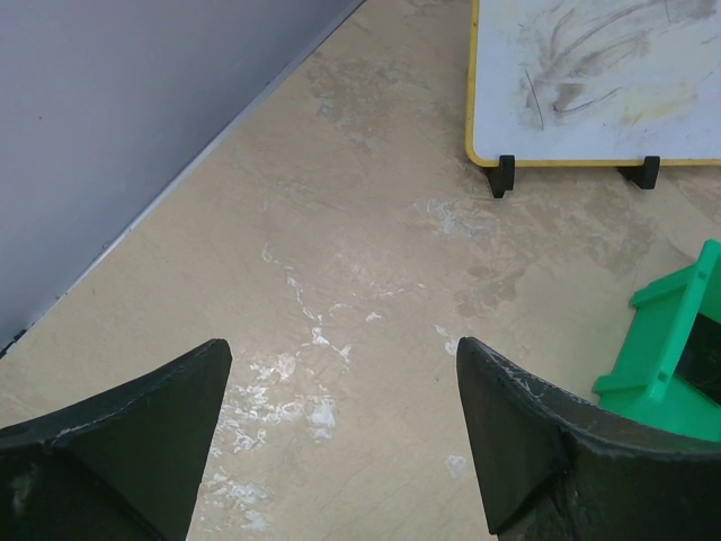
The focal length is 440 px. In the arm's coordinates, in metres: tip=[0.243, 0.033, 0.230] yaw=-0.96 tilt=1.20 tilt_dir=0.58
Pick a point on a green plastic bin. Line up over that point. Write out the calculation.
Green plastic bin: pixel (644, 389)
Going straight down, the gripper lands at: (332, 404)
Error right in the image ≈ 0.217 m
Error up in the image ≈ 0.004 m
Image right, in the arm's axes = (cos(yaw), sin(yaw)) = (cos(-0.96), sin(-0.96)) = (0.574, -0.819)
Image up, in the arm's axes = (-sin(yaw), cos(yaw)) = (0.819, 0.574)
Move = error right × image right + error up × image up = 0.217 × (0.574, -0.819) + 0.004 × (0.819, 0.574) = (0.128, -0.175) m
New position = tip + move = (0.243, 0.033) + (0.128, -0.175) = (0.371, -0.142) m
Length of the move = √(0.128² + (-0.175)²) = 0.217 m
Lined up before moving (within 0.02 m)? 0.217 ≥ 0.02, so no
